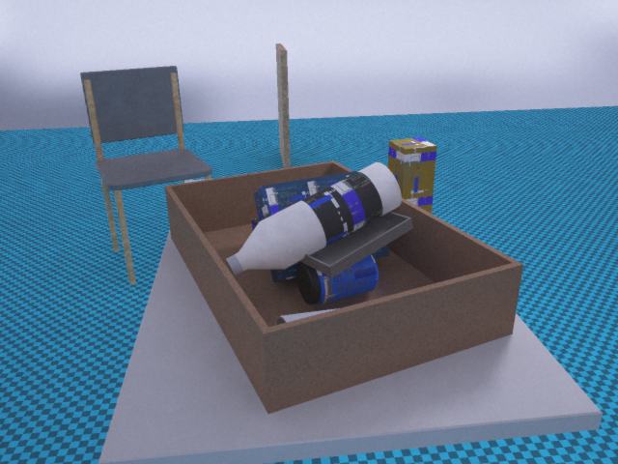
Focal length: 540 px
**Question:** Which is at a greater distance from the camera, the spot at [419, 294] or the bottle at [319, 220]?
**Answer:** bottle at [319, 220]

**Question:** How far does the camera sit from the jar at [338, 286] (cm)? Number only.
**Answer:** 88.2

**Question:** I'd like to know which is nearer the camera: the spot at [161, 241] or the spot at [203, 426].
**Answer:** spot at [203, 426]

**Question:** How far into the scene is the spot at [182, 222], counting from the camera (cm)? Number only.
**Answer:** 100.3

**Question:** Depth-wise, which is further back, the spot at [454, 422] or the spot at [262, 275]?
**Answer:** spot at [262, 275]

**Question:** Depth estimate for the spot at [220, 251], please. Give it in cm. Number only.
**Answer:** 110.6

